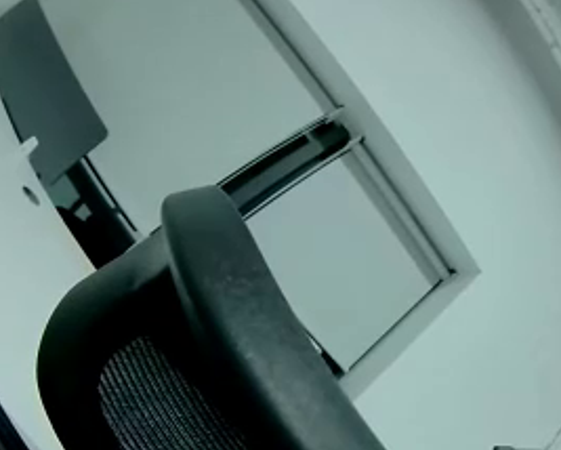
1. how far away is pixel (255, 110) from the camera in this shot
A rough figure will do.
About 1.23 m.
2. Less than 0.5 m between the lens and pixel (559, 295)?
Nope
